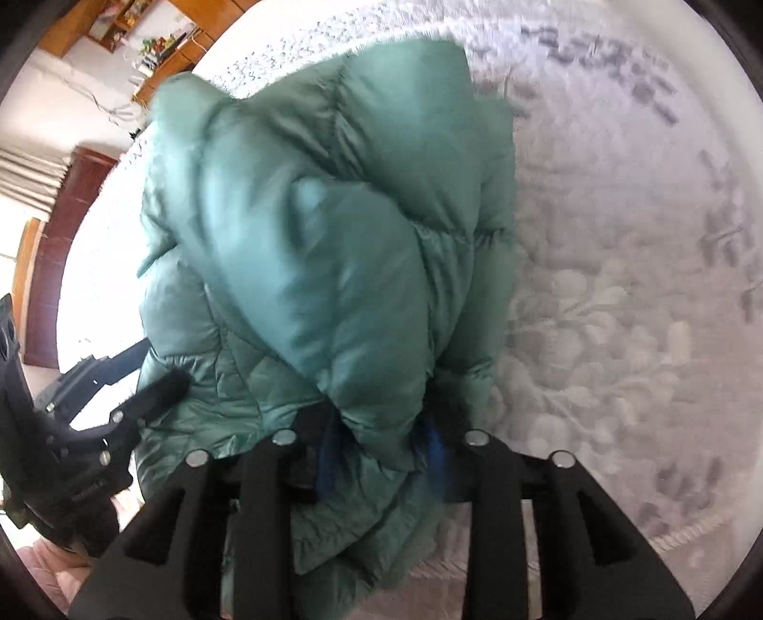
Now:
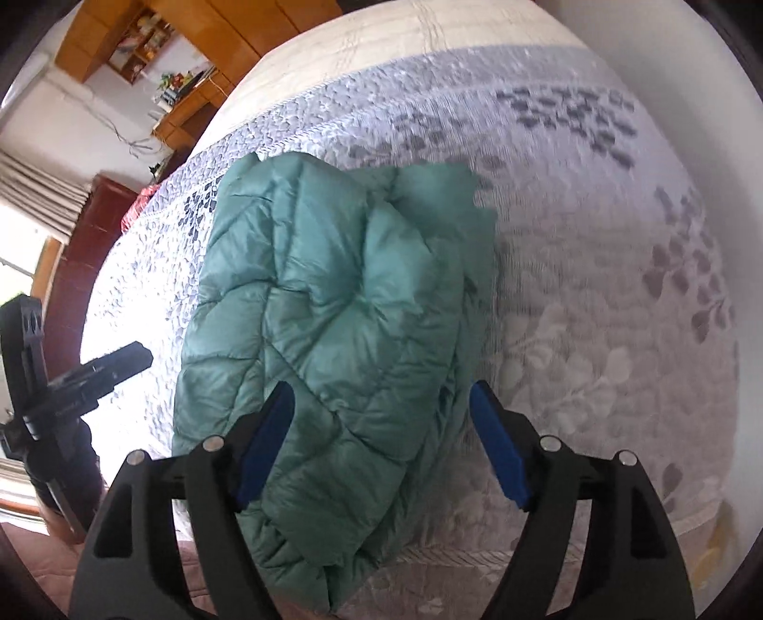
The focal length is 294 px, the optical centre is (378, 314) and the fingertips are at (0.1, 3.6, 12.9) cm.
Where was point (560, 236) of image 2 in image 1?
[613, 182]
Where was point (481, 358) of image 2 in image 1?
[529, 326]
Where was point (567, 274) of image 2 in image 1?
[624, 228]
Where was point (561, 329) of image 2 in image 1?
[621, 294]
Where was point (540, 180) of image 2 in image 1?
[584, 119]
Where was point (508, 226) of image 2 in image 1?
[554, 164]
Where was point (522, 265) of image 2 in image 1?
[574, 212]
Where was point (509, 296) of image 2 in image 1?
[561, 248]
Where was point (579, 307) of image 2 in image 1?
[640, 269]
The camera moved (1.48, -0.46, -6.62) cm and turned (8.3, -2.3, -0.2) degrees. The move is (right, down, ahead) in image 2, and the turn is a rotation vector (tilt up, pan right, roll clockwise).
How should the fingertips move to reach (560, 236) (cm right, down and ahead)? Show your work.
In image 1: (613, 182)
Lens distortion: too large to triangulate
Depth by eye: about 21.1 cm
Right of the camera: about 15.7 cm
Down from the camera: about -6.7 cm
Offset = (right, down, depth) - fingertips = (15.7, -6.7, 21.1) - (0.1, 3.6, 12.9) = (15.6, -10.3, 8.2) cm
Between the fingers? no
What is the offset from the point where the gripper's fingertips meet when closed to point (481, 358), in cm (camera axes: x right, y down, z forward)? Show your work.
In image 1: (529, 326)
Lens distortion: too large to triangulate
Depth by eye: about 21.2 cm
Right of the camera: about 7.9 cm
Down from the camera: about 3.4 cm
Offset = (right, down, depth) - fingertips = (7.9, 3.4, 21.2) - (0.1, 3.6, 12.9) = (7.8, -0.2, 8.3) cm
Between the fingers? no
